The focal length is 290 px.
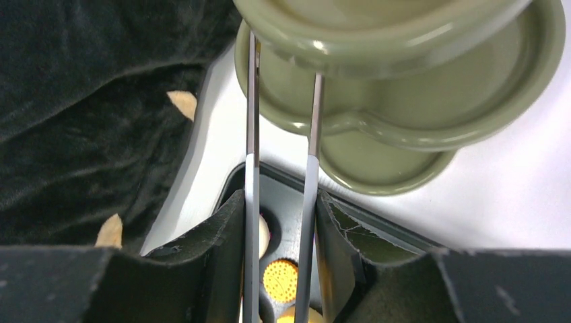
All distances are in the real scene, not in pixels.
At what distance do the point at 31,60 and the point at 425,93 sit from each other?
347 millimetres

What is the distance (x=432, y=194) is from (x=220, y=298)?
0.285 meters

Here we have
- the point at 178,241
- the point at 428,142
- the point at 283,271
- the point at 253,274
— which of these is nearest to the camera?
the point at 178,241

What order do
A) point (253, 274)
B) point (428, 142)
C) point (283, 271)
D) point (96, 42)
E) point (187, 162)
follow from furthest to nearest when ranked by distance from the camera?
1. point (187, 162)
2. point (283, 271)
3. point (96, 42)
4. point (428, 142)
5. point (253, 274)

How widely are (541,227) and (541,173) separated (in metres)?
0.050

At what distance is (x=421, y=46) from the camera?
0.092m

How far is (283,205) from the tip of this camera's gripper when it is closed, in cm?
21.6

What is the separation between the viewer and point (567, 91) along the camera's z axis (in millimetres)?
273

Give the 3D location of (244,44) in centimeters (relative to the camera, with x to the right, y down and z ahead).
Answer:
(-3.1, -9.2, 22.6)

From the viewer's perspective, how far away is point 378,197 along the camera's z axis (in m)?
0.324

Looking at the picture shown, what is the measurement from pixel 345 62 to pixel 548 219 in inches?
11.52

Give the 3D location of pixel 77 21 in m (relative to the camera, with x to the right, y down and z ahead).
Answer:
(-0.199, -0.135, 0.277)

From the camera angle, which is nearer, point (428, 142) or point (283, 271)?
point (428, 142)

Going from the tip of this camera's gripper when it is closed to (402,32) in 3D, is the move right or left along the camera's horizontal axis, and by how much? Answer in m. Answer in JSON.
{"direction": "right", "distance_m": 0.039}

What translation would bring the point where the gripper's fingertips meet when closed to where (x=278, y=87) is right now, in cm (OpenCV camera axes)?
(-0.3, -7.6, 8.0)

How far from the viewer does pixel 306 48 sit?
10.1 cm

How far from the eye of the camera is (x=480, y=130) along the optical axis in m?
0.175

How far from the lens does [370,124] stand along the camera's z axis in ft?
0.641

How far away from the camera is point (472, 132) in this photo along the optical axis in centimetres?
17.6

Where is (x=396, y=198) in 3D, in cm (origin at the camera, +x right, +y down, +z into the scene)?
(12.3, 4.0, 31.7)

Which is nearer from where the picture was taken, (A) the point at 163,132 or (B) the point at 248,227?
(B) the point at 248,227

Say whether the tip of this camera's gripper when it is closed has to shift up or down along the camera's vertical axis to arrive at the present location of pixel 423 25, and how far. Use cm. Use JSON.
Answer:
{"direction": "up", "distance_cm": 5.9}

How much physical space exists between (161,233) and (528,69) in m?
0.443

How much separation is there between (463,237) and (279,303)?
0.216m

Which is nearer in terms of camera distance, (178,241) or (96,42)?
(178,241)

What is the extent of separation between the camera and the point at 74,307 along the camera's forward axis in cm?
3.1

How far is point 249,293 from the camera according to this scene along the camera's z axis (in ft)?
0.387
